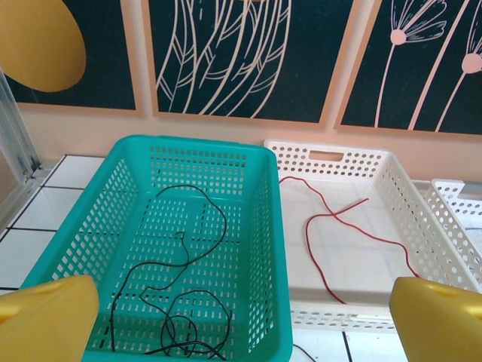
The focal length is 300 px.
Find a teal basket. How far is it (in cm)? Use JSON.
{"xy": [275, 226], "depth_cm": 37.2}
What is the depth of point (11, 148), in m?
0.568
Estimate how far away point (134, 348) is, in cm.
34.6
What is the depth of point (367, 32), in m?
0.474
